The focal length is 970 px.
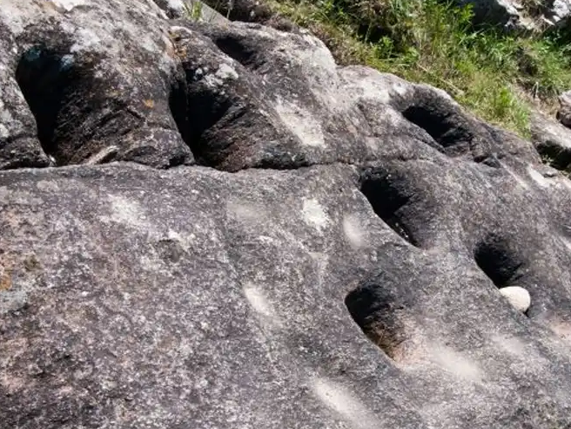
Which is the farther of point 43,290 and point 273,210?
point 273,210

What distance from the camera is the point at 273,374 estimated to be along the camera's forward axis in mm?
2939

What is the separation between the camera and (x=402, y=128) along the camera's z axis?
458 centimetres

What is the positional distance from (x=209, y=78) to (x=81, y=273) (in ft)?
4.30

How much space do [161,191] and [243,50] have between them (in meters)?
1.30

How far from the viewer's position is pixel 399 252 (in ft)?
12.5

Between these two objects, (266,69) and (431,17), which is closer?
(266,69)

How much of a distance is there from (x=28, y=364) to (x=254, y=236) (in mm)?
994

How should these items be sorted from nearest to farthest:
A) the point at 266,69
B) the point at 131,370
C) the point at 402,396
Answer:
the point at 131,370, the point at 402,396, the point at 266,69

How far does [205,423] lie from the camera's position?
2.69 metres

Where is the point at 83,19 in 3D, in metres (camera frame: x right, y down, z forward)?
(-0.72, -0.70, 3.47)

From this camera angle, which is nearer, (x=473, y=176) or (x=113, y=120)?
(x=113, y=120)

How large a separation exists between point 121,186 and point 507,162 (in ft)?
8.58

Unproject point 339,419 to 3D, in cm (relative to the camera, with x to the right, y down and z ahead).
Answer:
(17, 63, 299)

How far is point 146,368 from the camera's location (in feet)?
8.85

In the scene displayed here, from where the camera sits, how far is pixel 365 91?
470 cm

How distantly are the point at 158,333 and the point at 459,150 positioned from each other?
2563 millimetres

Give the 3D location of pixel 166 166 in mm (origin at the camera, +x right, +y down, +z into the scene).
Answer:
(-407, -162, 3318)

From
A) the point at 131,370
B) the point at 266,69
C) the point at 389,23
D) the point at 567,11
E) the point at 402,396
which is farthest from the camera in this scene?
the point at 567,11

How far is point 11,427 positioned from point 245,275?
38.2 inches

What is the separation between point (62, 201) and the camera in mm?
2893

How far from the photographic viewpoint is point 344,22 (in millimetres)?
7053

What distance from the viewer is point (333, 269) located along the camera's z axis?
349 cm
